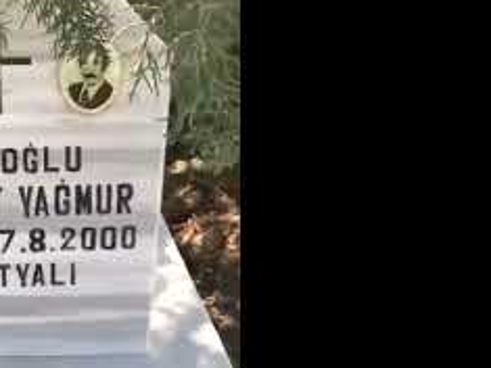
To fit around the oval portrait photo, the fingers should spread 0.10 meters.
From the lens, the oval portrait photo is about 2.75 meters away.
